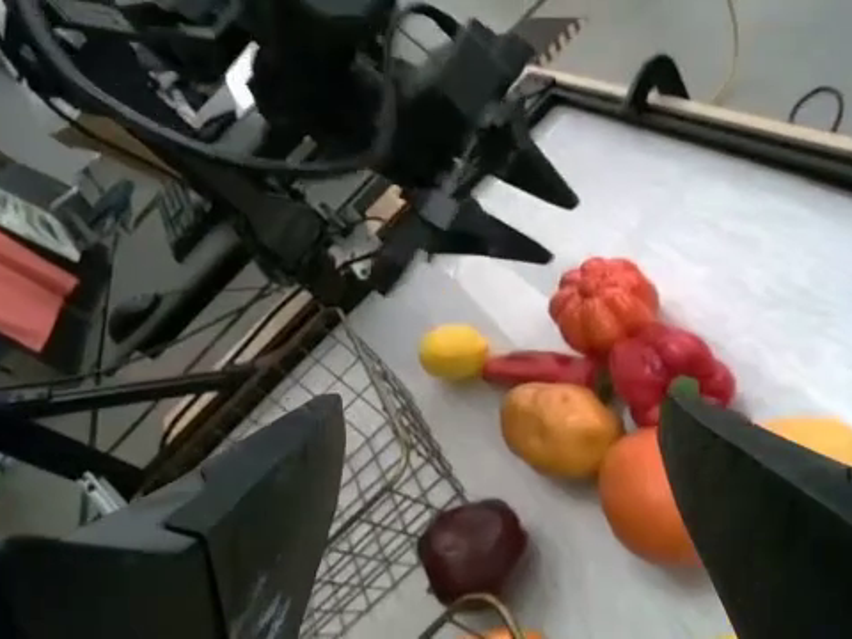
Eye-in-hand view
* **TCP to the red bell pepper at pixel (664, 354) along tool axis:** 241 mm
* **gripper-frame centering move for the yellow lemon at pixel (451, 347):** left by 8 mm, then down by 149 mm
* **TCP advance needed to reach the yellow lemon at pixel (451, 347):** 389 mm
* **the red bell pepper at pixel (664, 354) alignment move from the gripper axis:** right by 127 mm, then down by 91 mm
